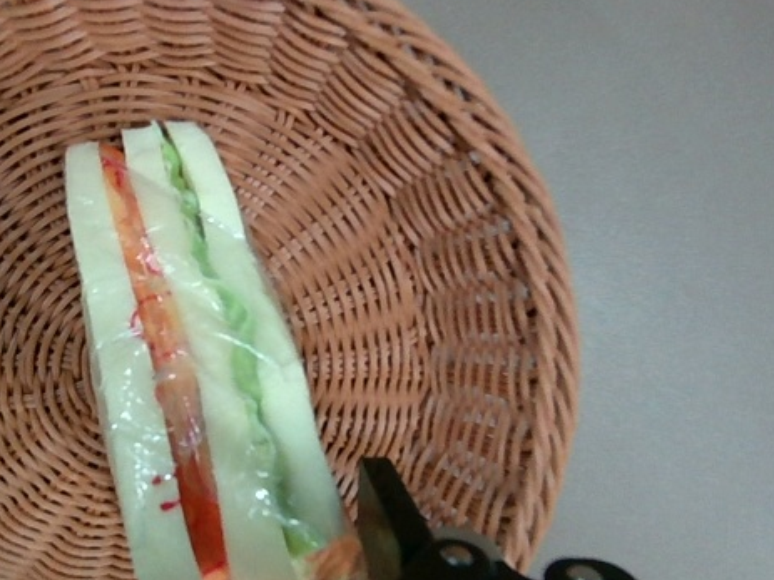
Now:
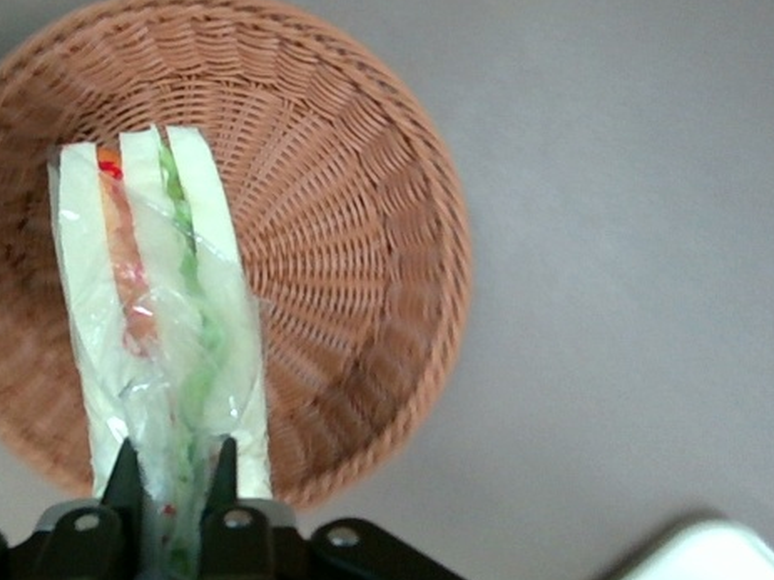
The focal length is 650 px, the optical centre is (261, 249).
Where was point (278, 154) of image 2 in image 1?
[267, 195]
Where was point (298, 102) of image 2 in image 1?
[300, 116]
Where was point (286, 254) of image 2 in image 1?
hidden
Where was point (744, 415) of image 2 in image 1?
out of view
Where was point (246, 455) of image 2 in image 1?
moved
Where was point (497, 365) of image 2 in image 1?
[571, 511]
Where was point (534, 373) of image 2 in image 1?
[622, 522]
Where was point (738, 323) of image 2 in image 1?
out of view
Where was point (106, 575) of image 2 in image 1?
on the gripper
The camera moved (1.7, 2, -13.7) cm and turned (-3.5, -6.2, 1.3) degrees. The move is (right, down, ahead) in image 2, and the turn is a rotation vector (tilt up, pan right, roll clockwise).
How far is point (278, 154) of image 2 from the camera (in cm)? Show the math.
Match in image 1: (267, 195)
Lens distortion: small
Without the rotation = (267, 195) rotated by (3.5, 6.2, -1.3) degrees = (336, 153)
Shift in x = 336 − 278 = 58 px
Pixels from centre = 336 − 261 = 75 px
Depth = (focal length × move right − pixels from centre × move ahead) / shift = (650 × 1.7 − 75 × (-13.7)) / 58 = (1105 − (-1027.5)) / 58 = 2132.5 / 58 = 36.8 cm
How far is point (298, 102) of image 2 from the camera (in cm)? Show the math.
Match in image 1: (300, 116)
Lens distortion: small
Without the rotation = (300, 116) rotated by (3.5, 6.2, -1.3) degrees = (369, 70)
Shift in x = 369 − 298 = 71 px
Pixels from centre = 369 − 261 = 108 px
Depth = (focal length × move right − pixels from centre × move ahead) / shift = (650 × 1.7 − 108 × (-13.7)) / 71 = (1105 − (-1479.6)) / 71 = 2584.6 / 71 = 36.4 cm
